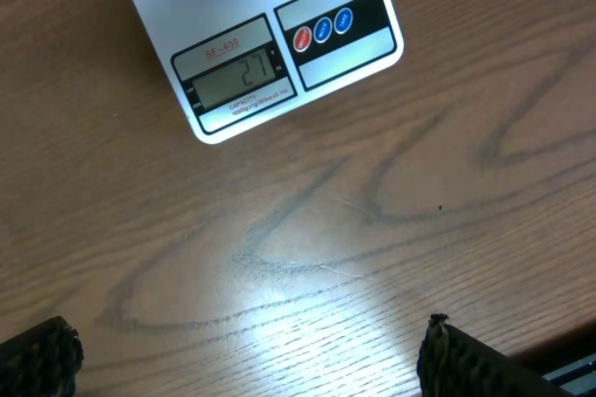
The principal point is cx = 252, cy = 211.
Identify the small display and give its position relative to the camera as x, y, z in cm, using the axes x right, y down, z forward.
(-0.5, -8.9, 24.7)

